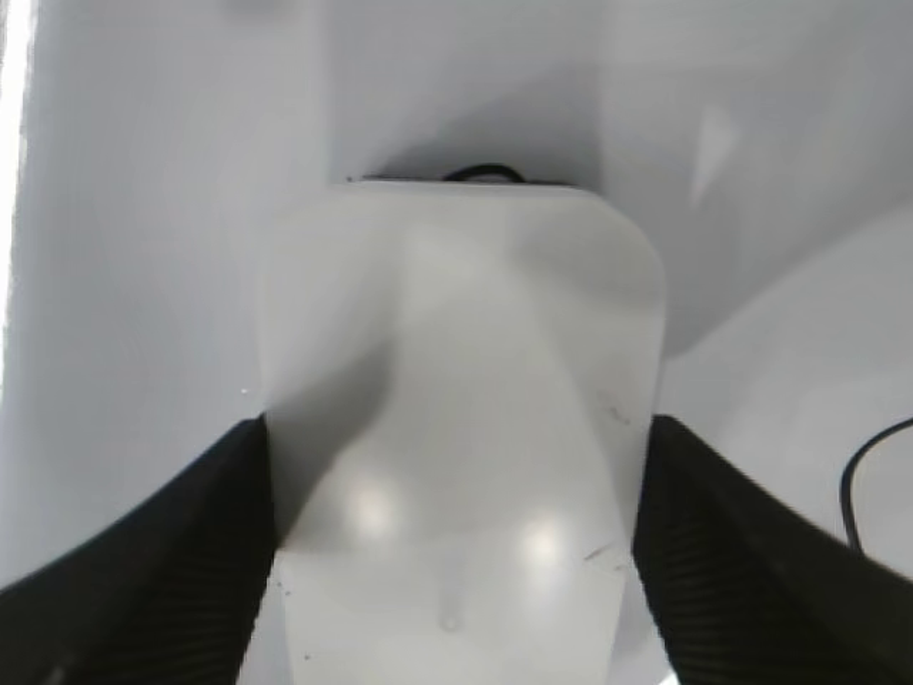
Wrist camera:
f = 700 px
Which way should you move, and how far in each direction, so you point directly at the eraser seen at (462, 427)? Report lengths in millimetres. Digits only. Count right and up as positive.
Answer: [1, 13]
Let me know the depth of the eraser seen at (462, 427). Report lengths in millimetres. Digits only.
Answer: 108
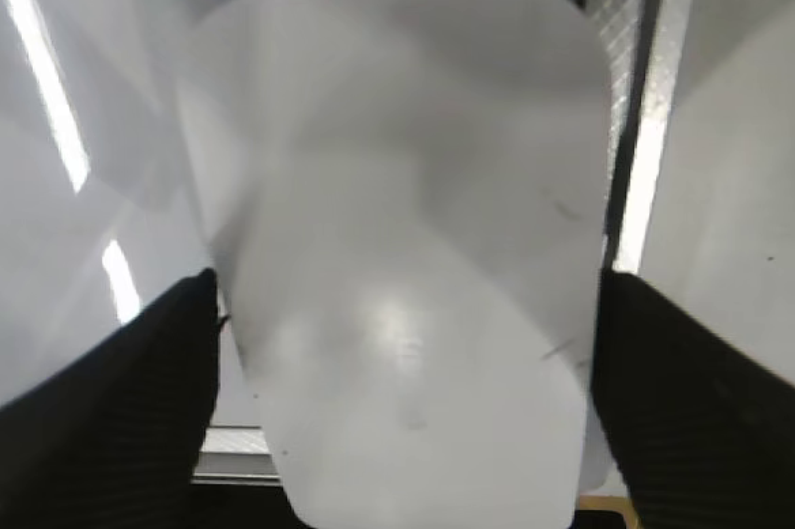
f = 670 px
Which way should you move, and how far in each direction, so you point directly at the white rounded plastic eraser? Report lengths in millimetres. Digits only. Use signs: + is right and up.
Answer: [1, 22]
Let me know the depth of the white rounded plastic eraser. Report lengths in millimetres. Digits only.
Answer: 109
